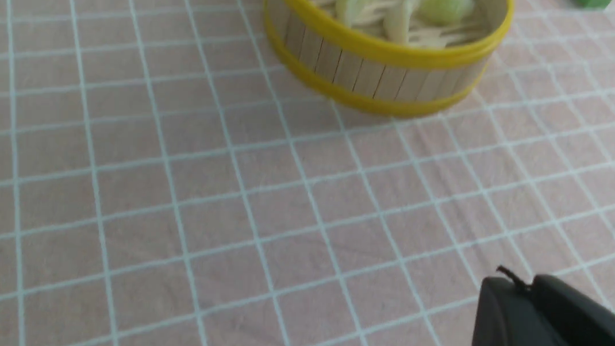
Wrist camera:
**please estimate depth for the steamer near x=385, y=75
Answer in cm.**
42.4 centimetres

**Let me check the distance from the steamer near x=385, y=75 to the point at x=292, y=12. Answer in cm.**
9.2 centimetres

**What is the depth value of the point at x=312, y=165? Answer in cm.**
42.9 centimetres

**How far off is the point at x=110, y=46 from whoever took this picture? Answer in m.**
0.458 metres

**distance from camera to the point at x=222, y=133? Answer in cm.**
42.8 centimetres

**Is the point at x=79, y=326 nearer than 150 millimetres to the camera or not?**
no

